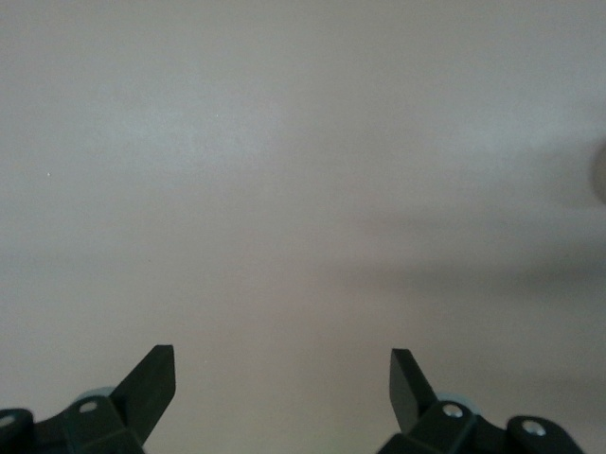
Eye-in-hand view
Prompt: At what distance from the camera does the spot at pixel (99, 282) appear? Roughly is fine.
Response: Approximately 60 centimetres.

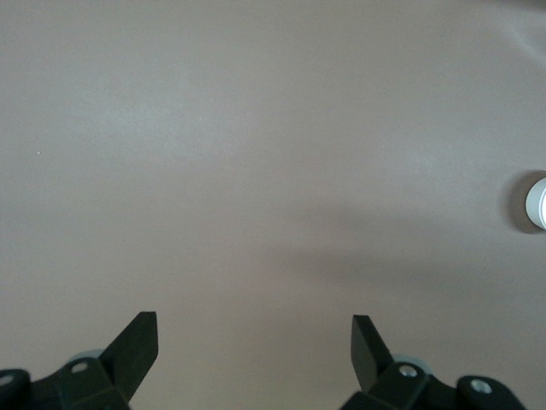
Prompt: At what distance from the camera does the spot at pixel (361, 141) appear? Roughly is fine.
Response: Approximately 58 centimetres.

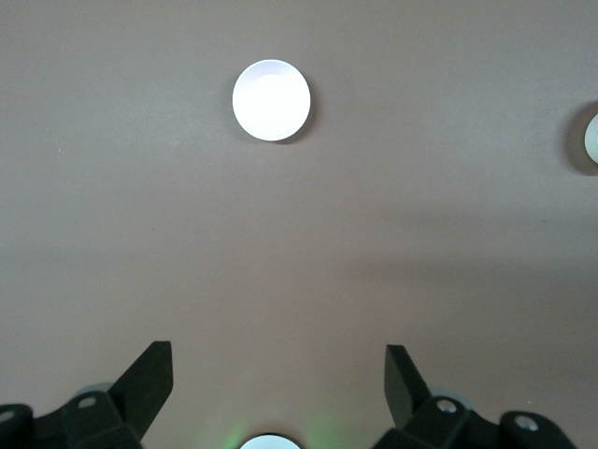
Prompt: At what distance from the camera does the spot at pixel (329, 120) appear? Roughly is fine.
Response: Approximately 59 centimetres.

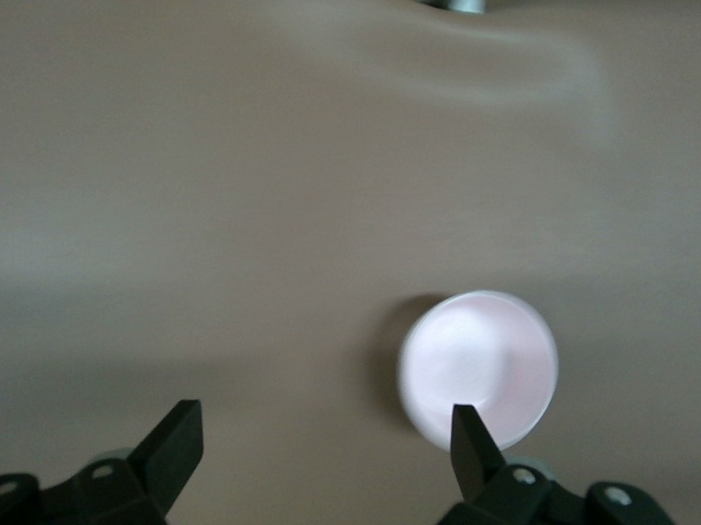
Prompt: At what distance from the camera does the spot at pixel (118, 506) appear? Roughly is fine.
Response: Approximately 9 centimetres.

